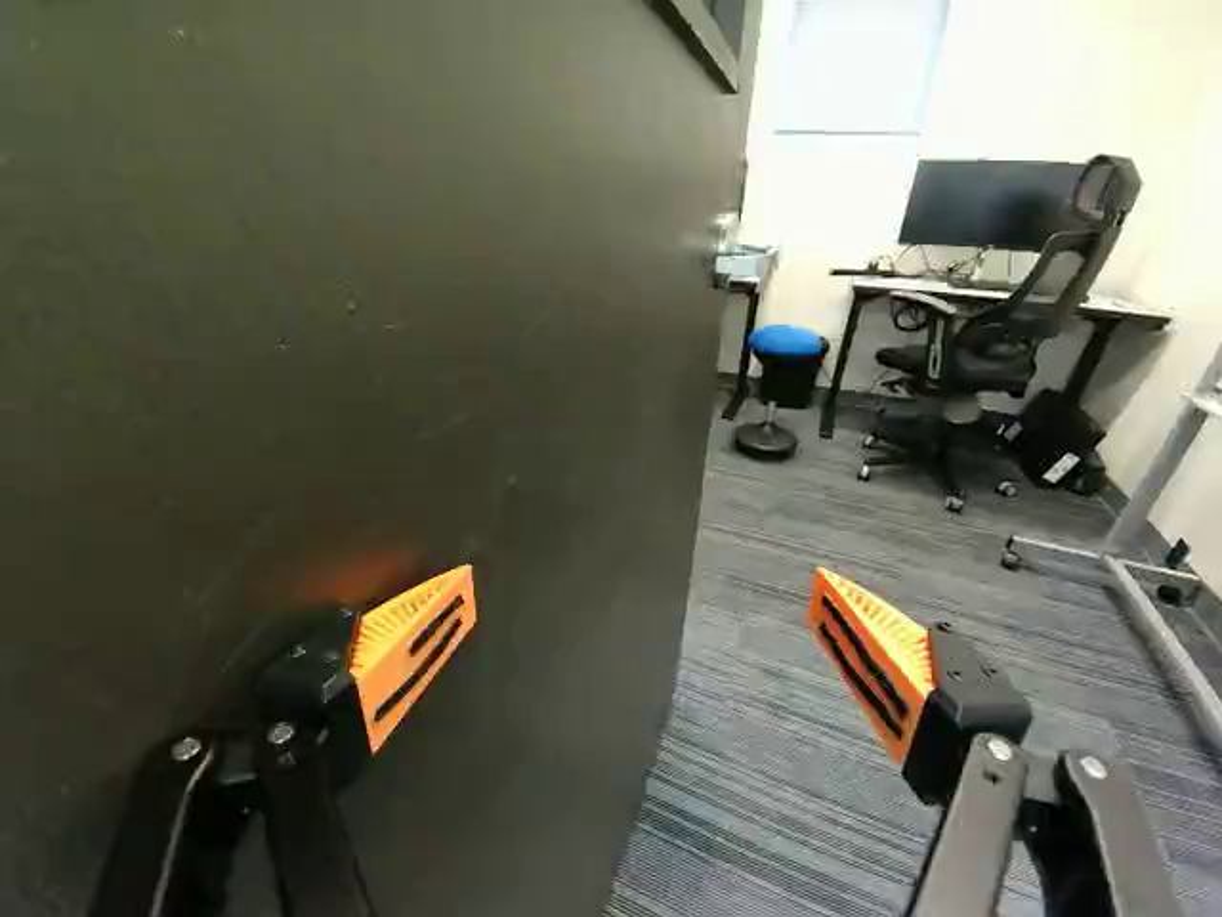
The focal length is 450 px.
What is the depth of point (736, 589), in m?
1.47
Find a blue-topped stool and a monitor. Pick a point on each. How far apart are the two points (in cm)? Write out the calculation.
Blue-topped stool: at (791, 352), depth: about 194.2 cm
Monitor: at (965, 201), depth: about 209.3 cm
Gap in the image plane: about 115.6 cm
Depth gap = 209.3 - 194.2 = 15.1 cm
Total distance = sqrt(gap in the image plane^2 + depth gap^2) = sqrt(115.6^2 + 15.1^2) = 116.6 cm
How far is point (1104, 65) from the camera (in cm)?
190.0
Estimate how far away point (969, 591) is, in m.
1.48
